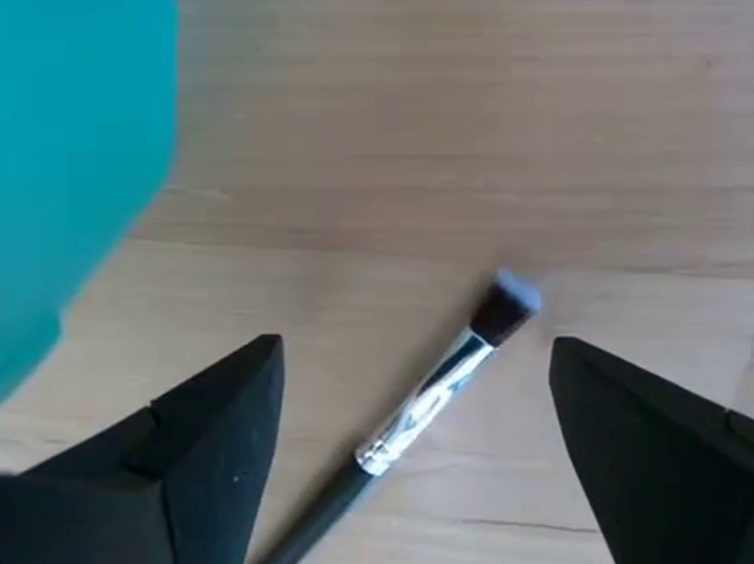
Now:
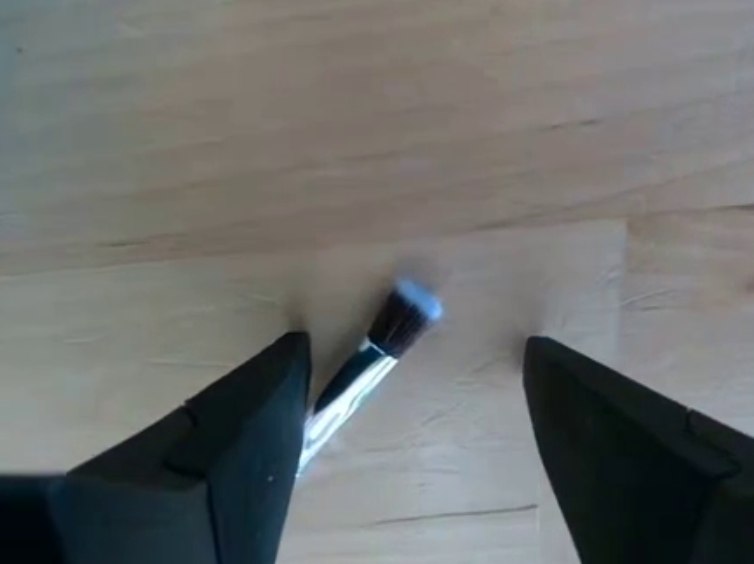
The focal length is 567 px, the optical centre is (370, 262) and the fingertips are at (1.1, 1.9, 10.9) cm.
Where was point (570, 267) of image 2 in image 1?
[709, 319]
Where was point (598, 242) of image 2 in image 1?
[741, 300]
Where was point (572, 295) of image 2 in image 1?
[703, 345]
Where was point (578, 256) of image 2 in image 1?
[720, 310]
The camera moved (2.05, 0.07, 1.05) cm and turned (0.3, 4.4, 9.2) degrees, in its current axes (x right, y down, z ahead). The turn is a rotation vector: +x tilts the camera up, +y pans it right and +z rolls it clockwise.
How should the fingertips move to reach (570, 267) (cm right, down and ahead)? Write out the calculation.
Same point in image 1: (709, 319)
Lens distortion: small
Without the rotation = (709, 319) rotated by (-0.3, -4.4, -9.2) degrees = (657, 270)
Shift in x = 657 - 570 = 87 px
Pixels from centre = 657 - 370 = 287 px
Depth = (focal length * move right - pixels from centre * move ahead) / shift = (567 * 2.05 - 287 * 1.05) / 87 = (1162.35 - 301.35) / 87 = 861 / 87 = 9.9 cm
Right of the camera = (x - centre x) * depth / focal length = (570 - 370) * 9.9 / 567 = 3.5 cm
Down from the camera = (y - centre y) * depth / focal length = (267 - 262) * 9.9 / 567 = 0.1 cm
Offset = (right, down, depth) - fingertips = (3.5, 0.1, 9.9) - (1.1, 1.9, 10.9) = (2.4, -1.8, -1.0) cm
Would the fingertips close on that exact spot? no
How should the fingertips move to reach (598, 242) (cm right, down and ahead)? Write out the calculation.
Same point in image 1: (741, 300)
Lens distortion: small
Without the rotation = (741, 300) rotated by (-0.3, -4.4, -9.2) degrees = (683, 247)
Shift in x = 683 - 598 = 85 px
Pixels from centre = 683 - 370 = 313 px
Depth = (focal length * move right - pixels from centre * move ahead) / shift = (567 * 2.05 - 313 * 1.05) / 85 = (1162.35 - 328.65) / 85 = 833.7 / 85 = 9.8 cm
Right of the camera = (x - centre x) * depth / focal length = (598 - 370) * 9.8 / 567 = 3.9 cm
Down from the camera = (y - centre y) * depth / focal length = (242 - 262) * 9.8 / 567 = -0.3 cm
Offset = (right, down, depth) - fingertips = (3.9, -0.3, 9.8) - (1.1, 1.9, 10.9) = (2.8, -2.2, -1.1) cm
Would the fingertips close on that exact spot? no
